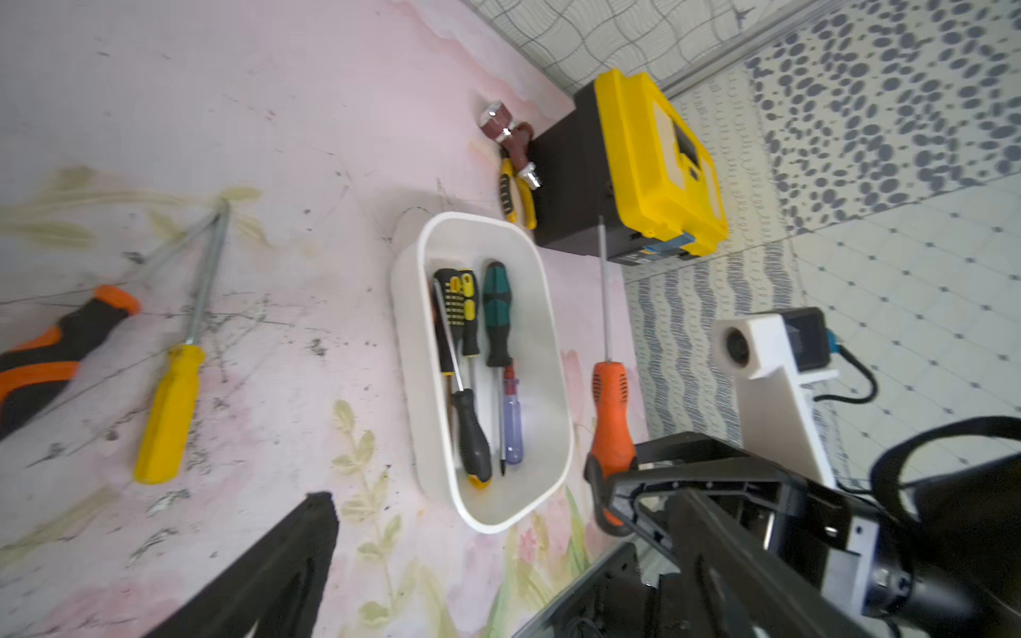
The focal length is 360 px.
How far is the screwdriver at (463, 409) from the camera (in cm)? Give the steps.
Physical size: about 17.9 cm
Opposite edges: (432, 287), (484, 487)
Size in pixels = sqrt((484 - 432)^2 + (487 - 287)^2) = 207 px
Distance from the camera = focal length * physical size / size in pixels = 360 * 17.9 / 207 = 31.1 cm
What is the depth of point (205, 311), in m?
0.22
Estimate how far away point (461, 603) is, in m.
0.32
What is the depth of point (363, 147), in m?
0.33
